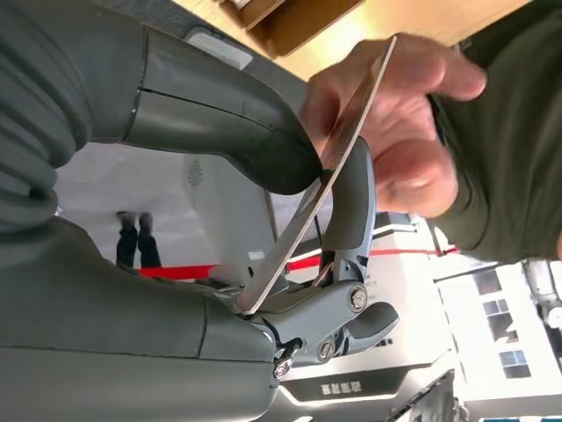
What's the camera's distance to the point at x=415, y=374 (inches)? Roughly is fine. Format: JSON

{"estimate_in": 234}

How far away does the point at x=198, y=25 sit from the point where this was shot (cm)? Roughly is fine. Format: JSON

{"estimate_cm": 157}

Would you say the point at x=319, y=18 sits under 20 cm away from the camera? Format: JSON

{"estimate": false}

